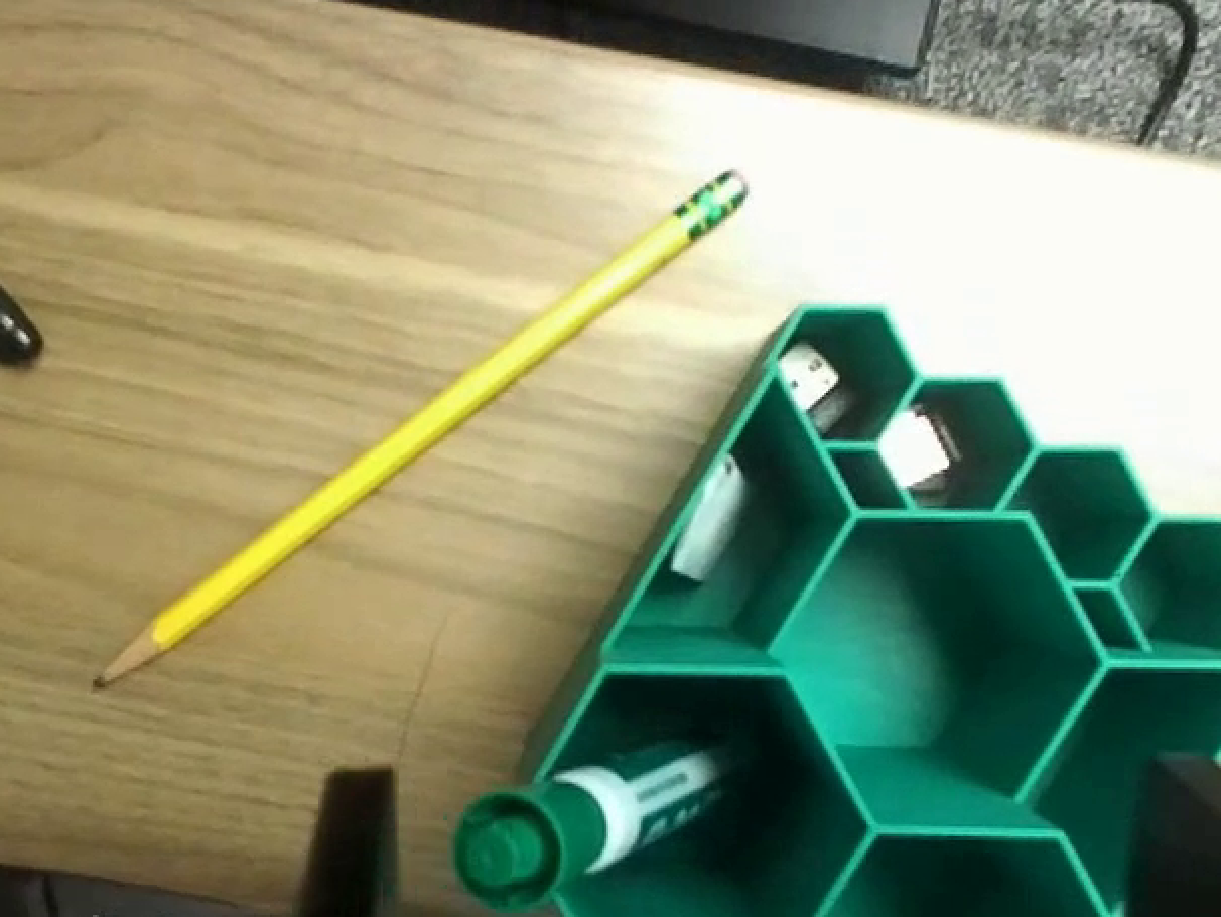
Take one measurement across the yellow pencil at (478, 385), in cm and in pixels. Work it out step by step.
Physical size ≈ 18.7 cm
Endpoints: (95, 683), (742, 181)
Size in the image = √((742 - 95)² + (683 - 181)²) = 819 px
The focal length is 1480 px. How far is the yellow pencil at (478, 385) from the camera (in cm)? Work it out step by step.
Depth = focal length · physical size / size in the image = 1480 · 18.7 / 819 = 33.8 cm
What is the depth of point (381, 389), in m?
0.340
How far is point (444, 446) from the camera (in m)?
0.340
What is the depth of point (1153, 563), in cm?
31.9
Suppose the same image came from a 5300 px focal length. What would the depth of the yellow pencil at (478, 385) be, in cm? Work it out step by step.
Depth = focal length · physical size / size in the image = 5300 · 18.7 / 819 = 121.0 cm
